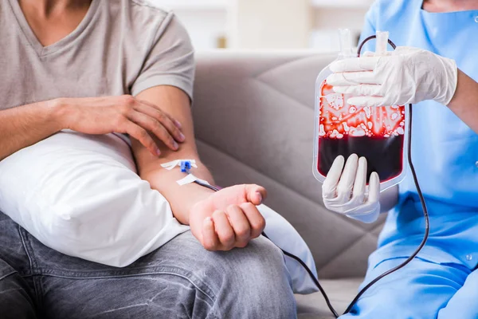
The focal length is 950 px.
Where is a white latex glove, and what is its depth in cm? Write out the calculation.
Pixel: (395, 78)
Endpoints: (327, 80), (457, 76)
Apparent size = sqrt((457 - 327)^2 + (80 - 76)^2) = 130 px
Physical size ≈ 17.4 cm
Depth = focal length * physical size / apparent size = 950 * 17.4 / 130 = 127.2 cm
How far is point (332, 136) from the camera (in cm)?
132.2
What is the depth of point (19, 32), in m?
1.511
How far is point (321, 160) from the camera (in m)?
1.351
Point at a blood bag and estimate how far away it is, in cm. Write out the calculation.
Pixel: (358, 127)
Endpoints: (341, 31), (384, 189)
Apparent size = sqrt((384 - 341)^2 + (189 - 31)^2) = 164 px
Physical size ≈ 22.7 cm
Depth = focal length * physical size / apparent size = 950 * 22.7 / 164 = 131.5 cm
